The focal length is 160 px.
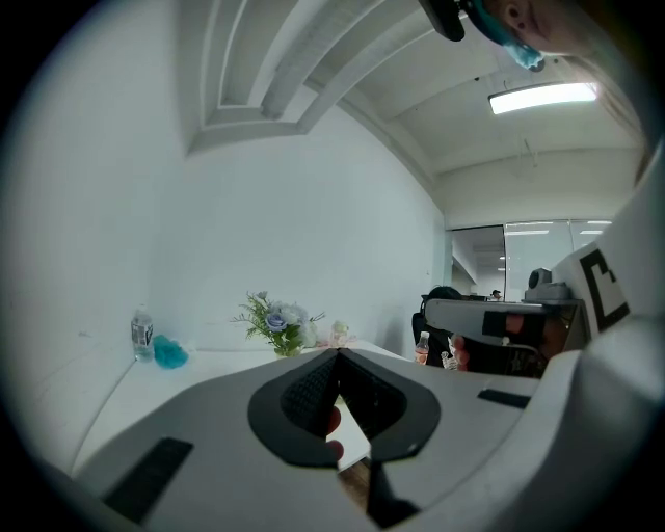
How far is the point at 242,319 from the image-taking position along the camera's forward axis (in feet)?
2.046

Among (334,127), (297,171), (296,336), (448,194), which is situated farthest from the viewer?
(448,194)

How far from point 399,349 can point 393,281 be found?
0.728m

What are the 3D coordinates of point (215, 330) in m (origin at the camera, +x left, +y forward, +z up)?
(0.510, 0.552, -0.270)

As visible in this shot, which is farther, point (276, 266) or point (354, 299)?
point (354, 299)

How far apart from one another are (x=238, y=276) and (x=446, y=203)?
3.150 metres

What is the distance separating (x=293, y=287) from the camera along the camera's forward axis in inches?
30.30

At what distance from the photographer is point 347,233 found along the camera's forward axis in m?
0.973

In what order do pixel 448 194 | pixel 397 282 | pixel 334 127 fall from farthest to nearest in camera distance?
pixel 448 194 > pixel 397 282 > pixel 334 127

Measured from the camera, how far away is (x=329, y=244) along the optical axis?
0.898 meters

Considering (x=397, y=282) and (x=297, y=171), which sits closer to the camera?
(x=297, y=171)

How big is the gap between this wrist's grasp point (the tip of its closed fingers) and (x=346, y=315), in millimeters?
903

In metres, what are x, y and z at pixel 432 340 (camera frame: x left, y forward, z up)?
(-0.591, 0.805, -0.434)

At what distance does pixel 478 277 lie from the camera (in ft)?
11.510

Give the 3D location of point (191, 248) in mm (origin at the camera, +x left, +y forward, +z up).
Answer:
(575, 501, 78)

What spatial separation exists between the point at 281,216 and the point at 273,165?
0.916ft

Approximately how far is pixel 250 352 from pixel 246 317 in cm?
16.9

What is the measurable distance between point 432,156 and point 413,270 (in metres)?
2.207

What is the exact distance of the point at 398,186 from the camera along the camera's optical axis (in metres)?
1.363

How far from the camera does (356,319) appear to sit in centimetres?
102.9

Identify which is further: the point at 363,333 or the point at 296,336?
the point at 363,333

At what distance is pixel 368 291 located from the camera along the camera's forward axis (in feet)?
3.583

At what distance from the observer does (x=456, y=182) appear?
6.991 ft

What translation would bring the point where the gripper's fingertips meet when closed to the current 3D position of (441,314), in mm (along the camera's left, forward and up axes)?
(-93, 18, 10)

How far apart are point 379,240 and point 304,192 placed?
657 millimetres

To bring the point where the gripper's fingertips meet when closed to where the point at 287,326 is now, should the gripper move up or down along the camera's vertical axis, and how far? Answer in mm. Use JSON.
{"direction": "down", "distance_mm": 62}

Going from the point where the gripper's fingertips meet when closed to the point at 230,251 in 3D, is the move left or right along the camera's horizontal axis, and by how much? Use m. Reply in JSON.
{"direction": "left", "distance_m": 0.453}
